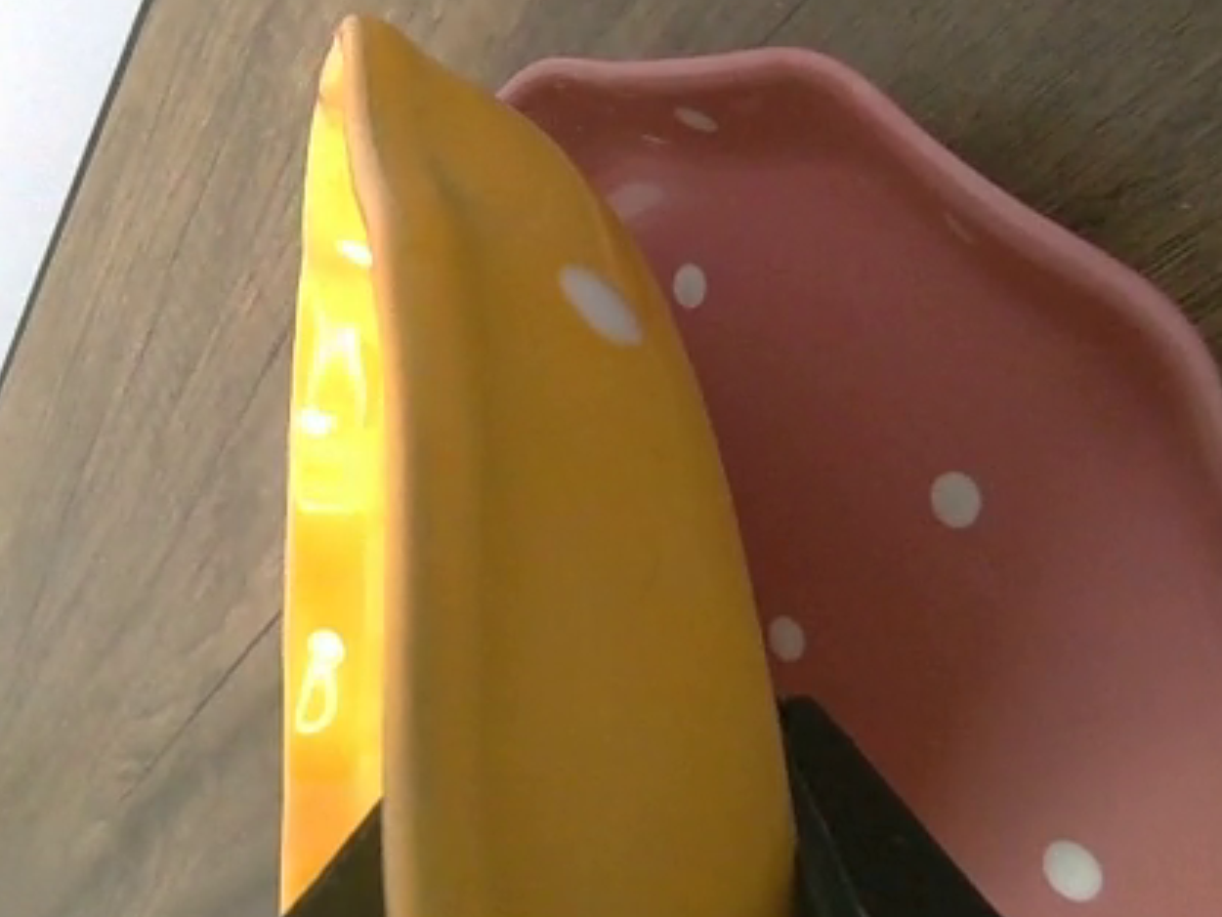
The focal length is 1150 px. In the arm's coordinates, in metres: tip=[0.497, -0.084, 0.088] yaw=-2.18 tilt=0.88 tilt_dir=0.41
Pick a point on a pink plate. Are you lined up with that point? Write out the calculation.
Pink plate: at (1018, 569)
Where the gripper would land if it went straight down: (964, 646)
Offset right in the picture ~ 0.007 m
Offset up in the picture ~ 0.010 m
Picture right, in the arm's axes = (cos(yaw), sin(yaw)) = (cos(-2.18), sin(-2.18)) = (-0.572, -0.820)
Picture up, in the arm's axes = (-sin(yaw), cos(yaw)) = (0.820, -0.572)
Move = offset right * picture right + offset up * picture up = 0.007 * (-0.572, -0.820) + 0.010 * (0.820, -0.572) = (0.004, -0.011) m
New position = tip + move = (0.497, -0.084) + (0.004, -0.011) = (0.501, -0.095) m
Distance to move = sqrt(0.004**2 + (-0.011)**2) = 0.012 m
Lined up (within 0.02 m)? 0.012 < 0.02, so yes
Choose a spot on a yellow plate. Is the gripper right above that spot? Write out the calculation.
Yellow plate: at (523, 637)
Where the gripper would land if it went straight down: (964, 646)
Offset right in the picture ~ 0.013 m (measured parallel to the ground, though from here the point appears left of the landing spot)
Offset up in the picture ~ 0.018 m
Picture right, in the arm's axes = (cos(yaw), sin(yaw)) = (cos(-2.18), sin(-2.18)) = (-0.572, -0.820)
Picture up, in the arm's axes = (-sin(yaw), cos(yaw)) = (0.820, -0.572)
Move = offset right * picture right + offset up * picture up = 0.013 * (-0.572, -0.820) + 0.018 * (0.820, -0.572) = (0.007, -0.021) m
New position = tip + move = (0.497, -0.084) + (0.007, -0.021) = (0.504, -0.105) m
Distance to move = sqrt(0.007**2 + (-0.021)**2) = 0.022 m
Lined up (within 0.02 m)? 0.022 >= 0.02, so no
